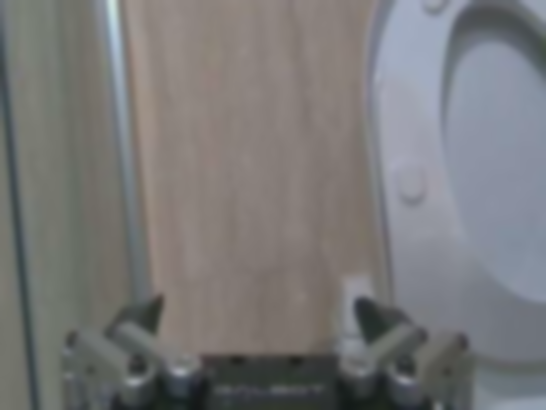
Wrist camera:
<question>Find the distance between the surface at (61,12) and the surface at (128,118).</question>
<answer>0.231 metres</answer>
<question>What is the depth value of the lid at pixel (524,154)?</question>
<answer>0.574 metres</answer>
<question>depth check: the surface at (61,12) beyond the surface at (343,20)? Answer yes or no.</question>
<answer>No</answer>
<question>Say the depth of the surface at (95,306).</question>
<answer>0.647 metres</answer>
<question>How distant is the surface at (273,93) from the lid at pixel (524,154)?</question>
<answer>0.455 metres</answer>
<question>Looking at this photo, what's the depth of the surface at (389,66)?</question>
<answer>0.554 metres</answer>
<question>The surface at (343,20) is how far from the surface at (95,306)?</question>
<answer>0.638 metres</answer>
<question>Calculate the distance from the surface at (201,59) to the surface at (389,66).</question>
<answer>0.432 metres</answer>
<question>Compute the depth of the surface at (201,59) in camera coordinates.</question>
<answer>0.836 metres</answer>
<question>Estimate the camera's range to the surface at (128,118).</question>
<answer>0.808 metres</answer>
